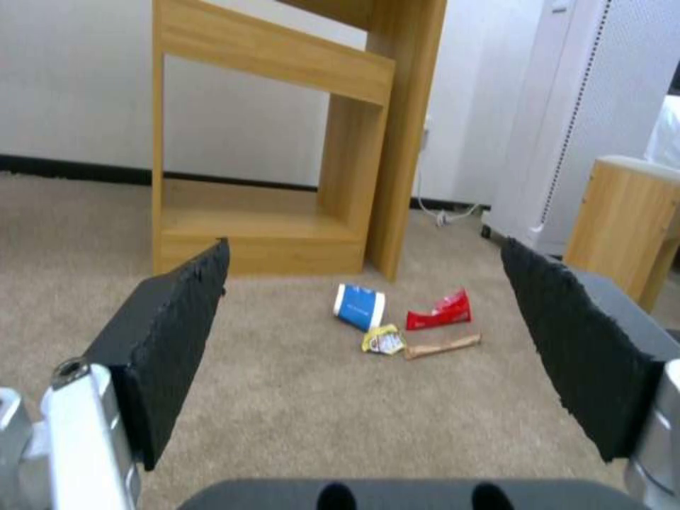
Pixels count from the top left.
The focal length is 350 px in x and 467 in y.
camera-to-pixel (203, 144) distance = 1.40 metres
viewer distance to pixel (513, 439) = 0.73 metres
depth reading for pixel (285, 103) = 1.48 metres
